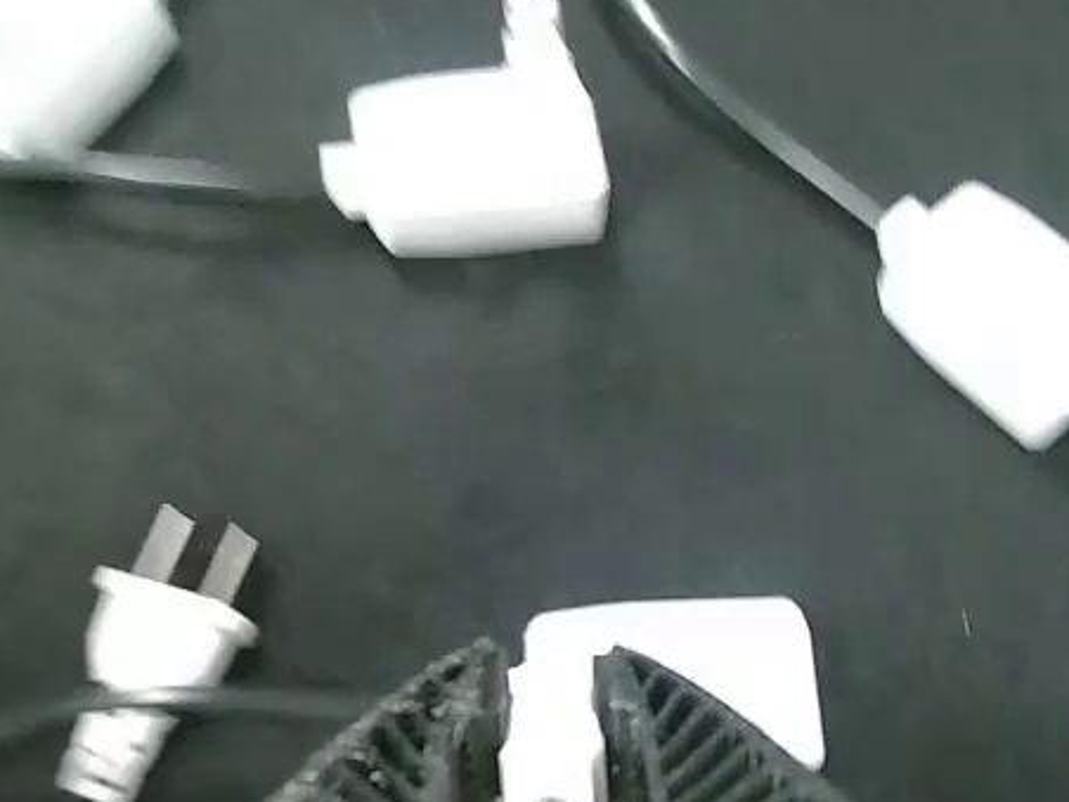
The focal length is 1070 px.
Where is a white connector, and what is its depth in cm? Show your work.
Pixel: (464, 162)
Opposite edges: (353, 136), (593, 108)
Size in pixels = sqrt((593 - 353)^2 + (136 - 108)^2) = 242 px
Physical size: about 5.0 cm
Distance from the camera = focal length * physical size / size in pixels = 1070 * 5.0 / 242 = 22.1 cm
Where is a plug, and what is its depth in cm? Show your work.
Pixel: (1032, 320)
Opposite edges: (1029, 211), (1048, 445)
Size in pixels = sqrt((1048 - 1029)^2 + (445 - 211)^2) = 235 px
Physical size: about 4.7 cm
Distance from the camera = focal length * physical size / size in pixels = 1070 * 4.7 / 235 = 21.4 cm
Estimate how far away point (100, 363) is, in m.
0.217
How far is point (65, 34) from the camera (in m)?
0.225
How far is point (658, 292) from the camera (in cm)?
23.1
